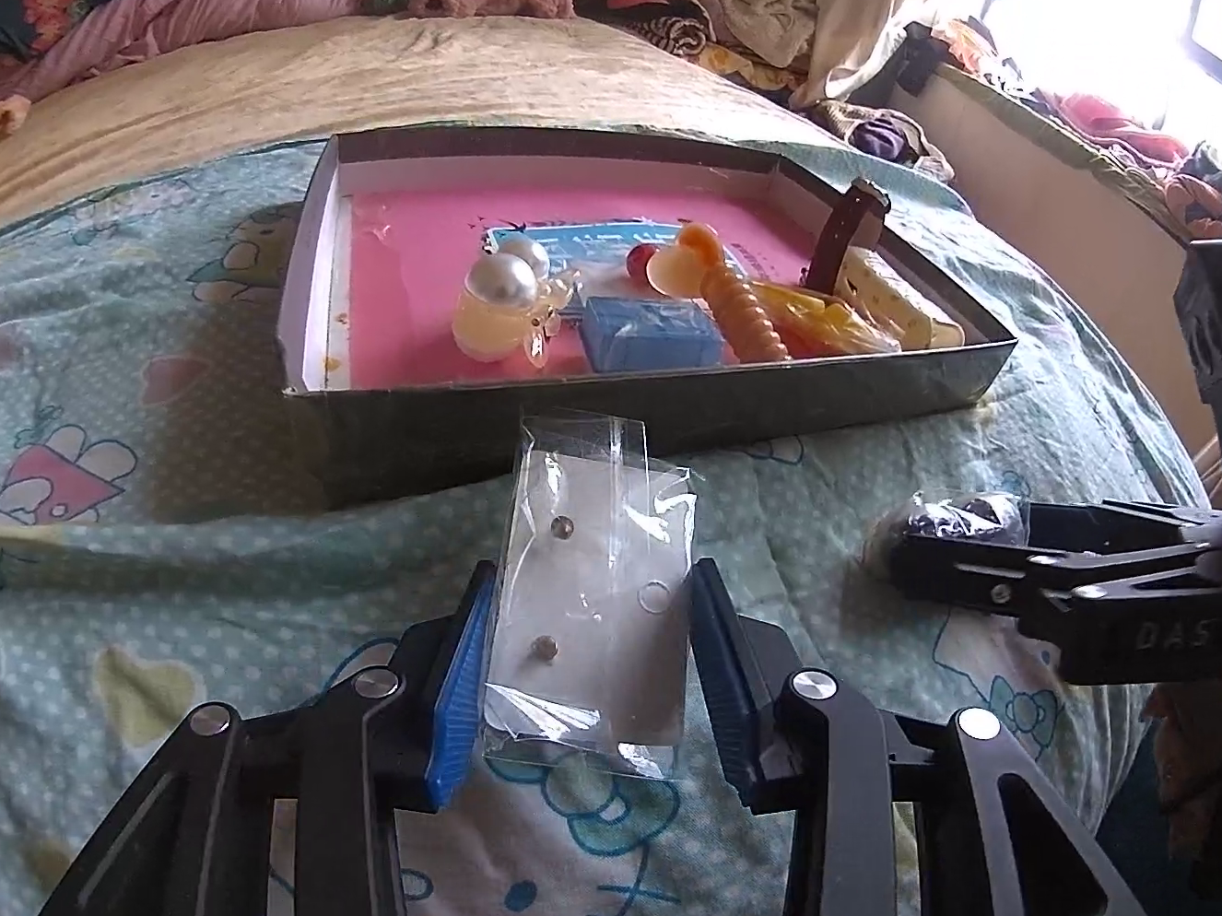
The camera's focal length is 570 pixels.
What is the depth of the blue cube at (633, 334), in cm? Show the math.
Real size ~ 4.5 cm
Opposite edges: (581, 334), (720, 334)
Apparent size = 720 - 581 = 139 px
Distance from the camera = focal length * real size / apparent size = 570 * 4.5 / 139 = 18.5 cm
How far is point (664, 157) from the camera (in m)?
0.33
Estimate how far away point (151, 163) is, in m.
0.30
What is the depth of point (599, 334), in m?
0.17
